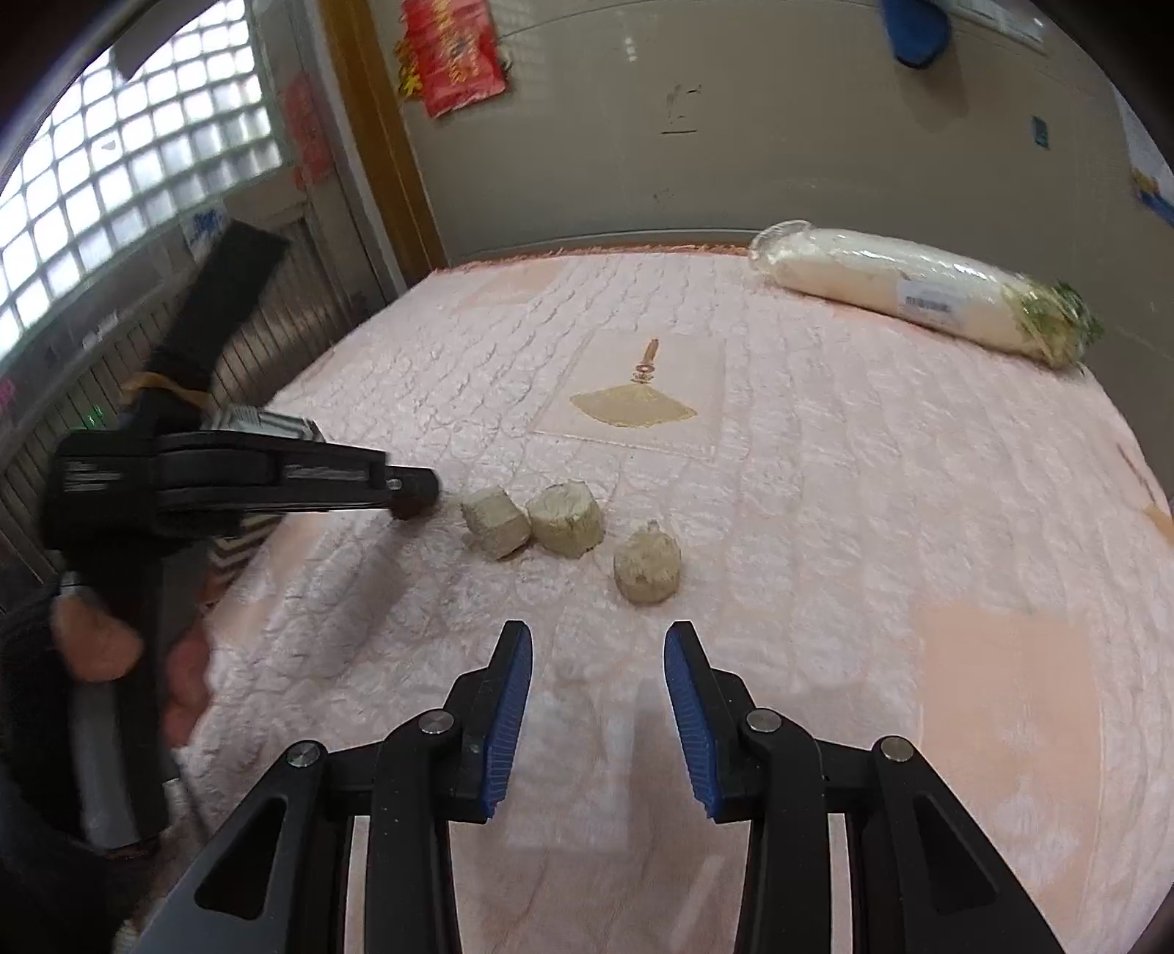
Question: Is the pale rough fruit at pixel x=564, y=514 narrow enough for a parallel gripper with a 70 millimetres stroke?
Answer: Yes

Question: how far and which way, in camera directions (left/right, up/down, forward/back), is the pale sugarcane chunk at pixel x=499, y=525 from the pale rough fruit at pixel x=564, y=514? (in mm) Use signs: + is right and up and forward.
Answer: -27, -4, 1

